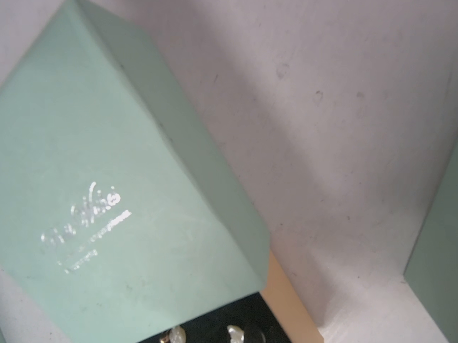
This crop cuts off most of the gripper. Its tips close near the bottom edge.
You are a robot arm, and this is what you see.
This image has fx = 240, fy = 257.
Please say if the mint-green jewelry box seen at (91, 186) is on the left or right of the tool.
left

